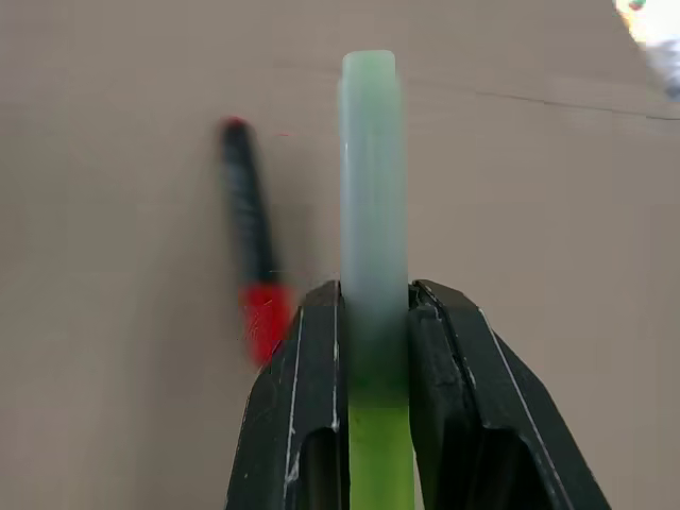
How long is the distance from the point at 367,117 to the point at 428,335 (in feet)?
0.163

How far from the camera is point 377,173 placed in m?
0.090

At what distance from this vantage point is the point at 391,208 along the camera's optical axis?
0.088m

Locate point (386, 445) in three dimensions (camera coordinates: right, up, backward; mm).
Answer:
(11, -39, -85)

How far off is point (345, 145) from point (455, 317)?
0.044 metres

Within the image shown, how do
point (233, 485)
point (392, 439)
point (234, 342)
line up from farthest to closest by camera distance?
point (234, 342) > point (392, 439) > point (233, 485)

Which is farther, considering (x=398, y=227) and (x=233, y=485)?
(x=398, y=227)

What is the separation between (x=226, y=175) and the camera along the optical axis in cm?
20.5

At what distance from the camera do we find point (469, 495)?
6.1 cm

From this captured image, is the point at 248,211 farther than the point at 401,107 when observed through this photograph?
Yes

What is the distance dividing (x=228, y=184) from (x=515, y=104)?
218mm

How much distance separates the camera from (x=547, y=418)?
0.059 metres

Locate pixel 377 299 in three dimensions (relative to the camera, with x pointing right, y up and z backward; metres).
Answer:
(0.009, -0.009, -0.083)

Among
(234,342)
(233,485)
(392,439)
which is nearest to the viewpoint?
(233,485)

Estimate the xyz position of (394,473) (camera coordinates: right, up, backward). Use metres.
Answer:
(0.012, -0.045, -0.085)

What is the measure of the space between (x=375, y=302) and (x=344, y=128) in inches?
1.56

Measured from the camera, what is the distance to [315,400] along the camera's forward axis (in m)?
0.060

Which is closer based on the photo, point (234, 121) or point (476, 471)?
point (476, 471)

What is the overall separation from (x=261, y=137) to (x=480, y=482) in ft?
0.647

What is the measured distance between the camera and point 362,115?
0.303 ft

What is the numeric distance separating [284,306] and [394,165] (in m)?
0.101

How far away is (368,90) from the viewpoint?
0.094 m

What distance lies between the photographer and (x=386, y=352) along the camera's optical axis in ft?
0.271
